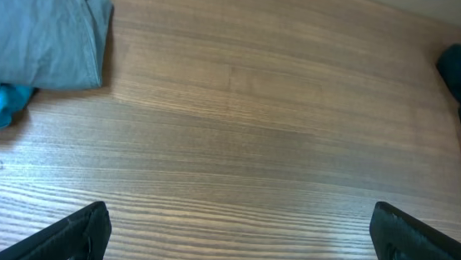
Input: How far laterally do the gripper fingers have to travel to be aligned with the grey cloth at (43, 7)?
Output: 9.3 in to the left.
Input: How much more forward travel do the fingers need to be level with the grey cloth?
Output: 10.8 in.
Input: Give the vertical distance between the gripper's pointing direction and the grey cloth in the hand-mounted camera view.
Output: 2.0 in up.
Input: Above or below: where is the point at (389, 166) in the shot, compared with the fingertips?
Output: Above.
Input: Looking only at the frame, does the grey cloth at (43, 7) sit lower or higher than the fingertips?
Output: Higher.
